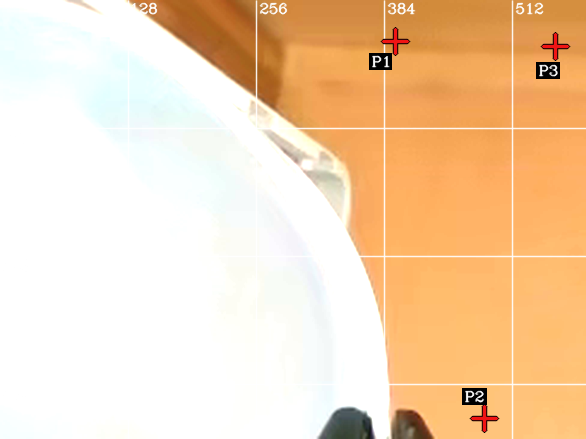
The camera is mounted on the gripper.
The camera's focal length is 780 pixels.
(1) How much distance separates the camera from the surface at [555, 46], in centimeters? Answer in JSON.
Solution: {"answer_cm": 52.1}
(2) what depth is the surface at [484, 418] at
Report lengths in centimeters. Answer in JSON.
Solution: {"answer_cm": 52.1}
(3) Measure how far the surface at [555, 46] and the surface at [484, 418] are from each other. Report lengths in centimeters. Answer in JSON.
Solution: {"answer_cm": 25.9}
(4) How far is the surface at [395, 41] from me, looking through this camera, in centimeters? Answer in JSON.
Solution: {"answer_cm": 57.3}
